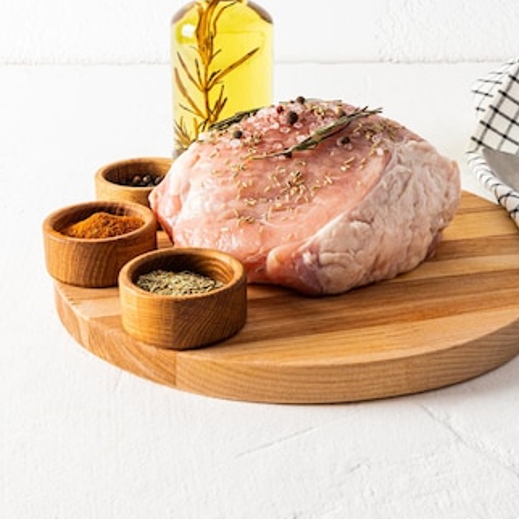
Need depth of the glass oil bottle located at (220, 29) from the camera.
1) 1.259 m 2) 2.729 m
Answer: 1) 1.259 m
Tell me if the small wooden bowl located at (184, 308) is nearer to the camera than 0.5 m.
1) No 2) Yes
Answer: 1) No
